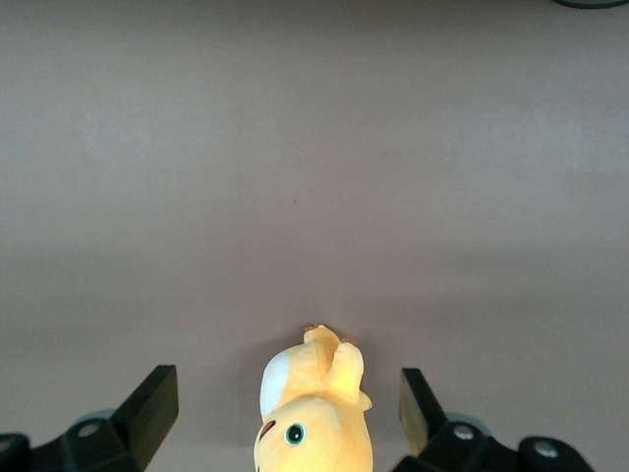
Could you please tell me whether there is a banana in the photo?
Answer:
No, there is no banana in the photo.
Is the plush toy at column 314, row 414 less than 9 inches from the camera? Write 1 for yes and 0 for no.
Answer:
0
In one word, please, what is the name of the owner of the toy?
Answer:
Unknown
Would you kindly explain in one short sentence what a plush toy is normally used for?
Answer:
It is normally used for playing with or cuddling.
